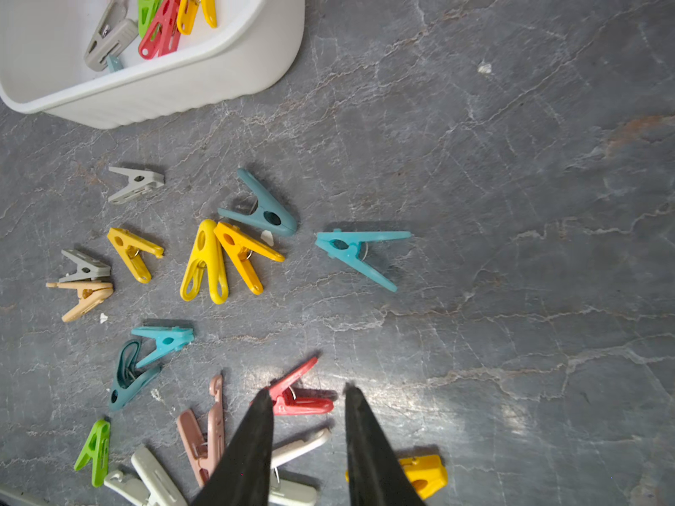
Is the white storage box near x=231, y=60 to the right or left of the gripper in the image? Format: JSON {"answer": "left"}
Quick one: left or right to line the gripper up with the yellow clothespin near x=239, y=245? Format: JSON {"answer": "left"}
Someone wants to drag the white storage box near x=231, y=60 to the teal plastic clothespin near x=341, y=243. Do they drag it right or left in the picture? Format: JSON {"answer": "right"}
Would advancing the gripper 27 centimetres along its pointing direction carry the fingertips beyond the point level with the white storage box near x=231, y=60? Format: JSON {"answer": true}
quick one: gripper goes right, does it move away from the red clothespin near x=287, y=405? Format: JSON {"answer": true}
